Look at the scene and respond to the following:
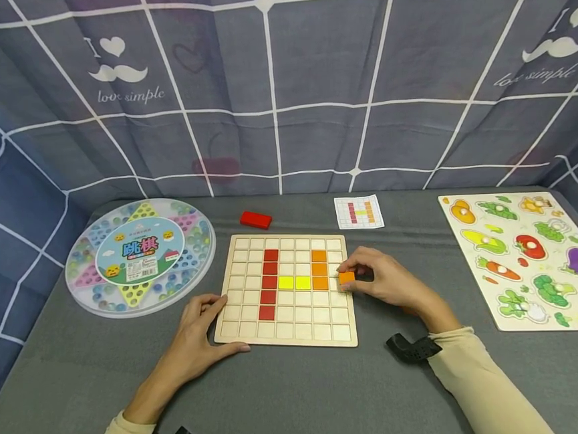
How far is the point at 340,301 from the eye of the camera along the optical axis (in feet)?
1.717

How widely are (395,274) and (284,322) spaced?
0.635ft

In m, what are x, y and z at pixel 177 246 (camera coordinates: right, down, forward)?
(-0.216, 0.064, 0.586)

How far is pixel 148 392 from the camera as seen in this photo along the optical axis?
39.6 centimetres

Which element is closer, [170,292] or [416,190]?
[170,292]

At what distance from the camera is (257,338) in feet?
1.600

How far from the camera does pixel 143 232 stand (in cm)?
60.7

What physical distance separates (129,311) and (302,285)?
0.297 metres

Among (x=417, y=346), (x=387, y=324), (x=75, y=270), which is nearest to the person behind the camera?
(x=417, y=346)

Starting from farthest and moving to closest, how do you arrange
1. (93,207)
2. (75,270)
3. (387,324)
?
(93,207), (75,270), (387,324)

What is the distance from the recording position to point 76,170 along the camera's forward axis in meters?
0.600

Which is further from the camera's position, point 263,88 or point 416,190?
point 416,190

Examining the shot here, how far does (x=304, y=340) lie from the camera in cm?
48.5

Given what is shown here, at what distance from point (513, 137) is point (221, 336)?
634 millimetres

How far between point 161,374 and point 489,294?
520 millimetres

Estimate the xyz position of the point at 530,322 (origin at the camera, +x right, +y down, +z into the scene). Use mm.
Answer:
(365, 177, 493)

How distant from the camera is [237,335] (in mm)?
489

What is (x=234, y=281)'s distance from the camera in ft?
1.806

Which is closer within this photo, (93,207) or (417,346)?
(417,346)

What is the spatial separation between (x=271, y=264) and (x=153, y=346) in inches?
9.54

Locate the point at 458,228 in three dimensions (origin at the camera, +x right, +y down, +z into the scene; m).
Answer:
(0.323, 0.024, 0.610)

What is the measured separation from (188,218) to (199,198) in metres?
0.086

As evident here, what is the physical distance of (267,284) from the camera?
1.790 feet
